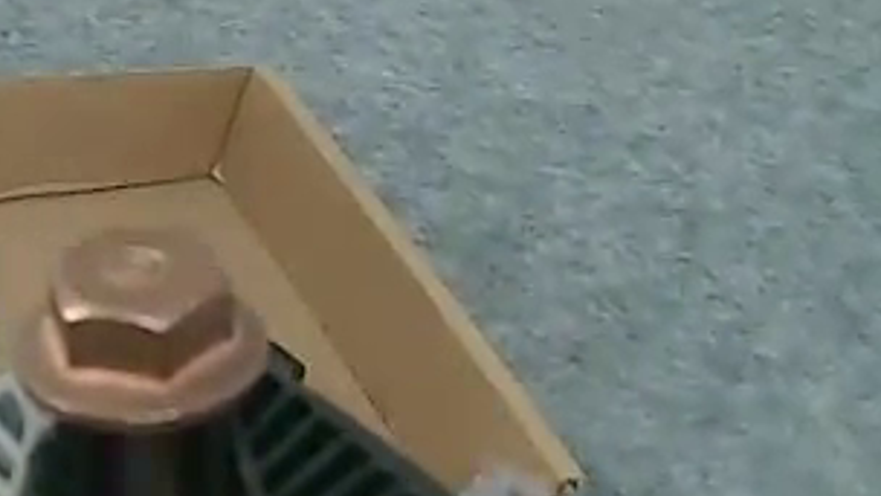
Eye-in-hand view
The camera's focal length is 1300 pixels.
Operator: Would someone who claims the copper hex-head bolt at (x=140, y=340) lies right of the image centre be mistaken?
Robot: yes
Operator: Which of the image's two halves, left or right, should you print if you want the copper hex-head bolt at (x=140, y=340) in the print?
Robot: left
